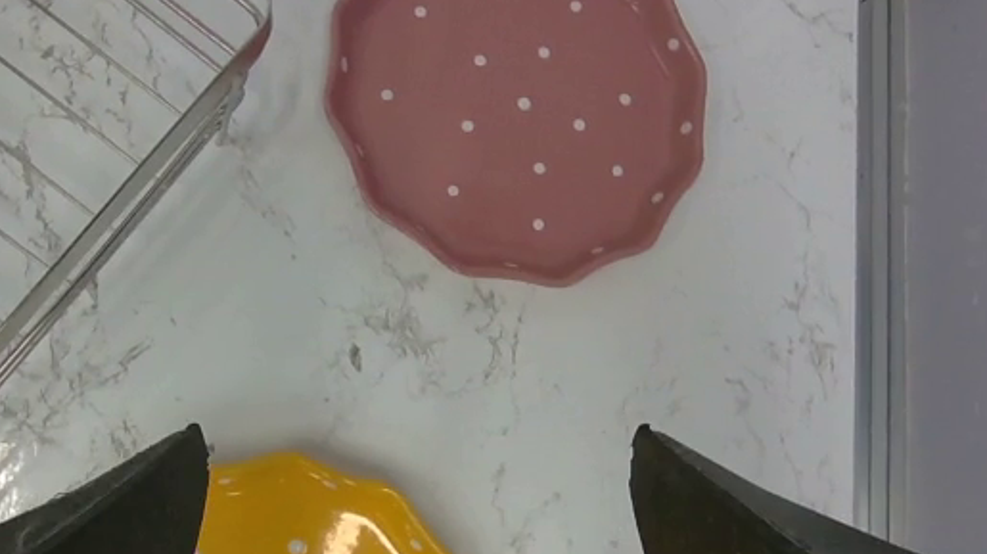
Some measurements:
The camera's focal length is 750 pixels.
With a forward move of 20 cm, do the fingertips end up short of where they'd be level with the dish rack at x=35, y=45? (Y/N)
Y
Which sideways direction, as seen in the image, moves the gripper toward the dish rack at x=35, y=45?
left
